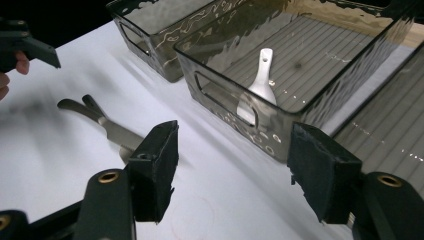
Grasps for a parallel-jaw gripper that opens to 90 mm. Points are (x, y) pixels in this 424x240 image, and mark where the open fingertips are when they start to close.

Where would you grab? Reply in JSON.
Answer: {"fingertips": [[99, 138], [116, 118]]}

